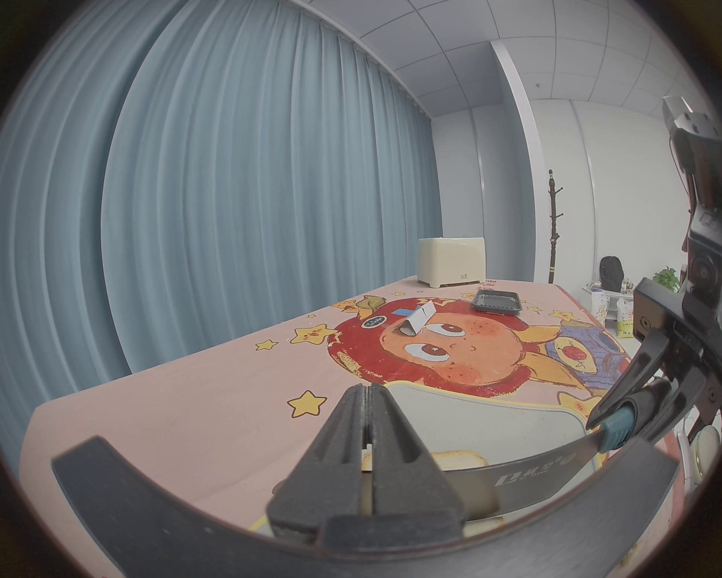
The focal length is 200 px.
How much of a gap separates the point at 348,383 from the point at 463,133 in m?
3.14

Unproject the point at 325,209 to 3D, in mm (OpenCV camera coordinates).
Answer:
(-184, -424, 1024)

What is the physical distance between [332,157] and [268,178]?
460 millimetres

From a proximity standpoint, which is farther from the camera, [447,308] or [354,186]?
[354,186]

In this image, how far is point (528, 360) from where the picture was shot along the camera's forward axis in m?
0.19

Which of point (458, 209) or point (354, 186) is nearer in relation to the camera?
point (354, 186)

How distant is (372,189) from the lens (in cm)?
134.3

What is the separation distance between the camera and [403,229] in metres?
1.72

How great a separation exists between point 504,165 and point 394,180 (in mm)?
1562

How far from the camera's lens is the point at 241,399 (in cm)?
16.8

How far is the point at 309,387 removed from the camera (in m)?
0.19

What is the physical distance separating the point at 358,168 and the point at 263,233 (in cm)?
83.0

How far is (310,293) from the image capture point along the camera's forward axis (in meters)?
1.01

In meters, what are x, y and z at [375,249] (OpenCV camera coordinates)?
(0.118, -0.273, 1.419)

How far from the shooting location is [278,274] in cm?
86.6

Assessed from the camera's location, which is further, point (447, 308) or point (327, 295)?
point (327, 295)

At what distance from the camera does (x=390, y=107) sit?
1.47 meters

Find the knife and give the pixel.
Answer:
(525, 475)
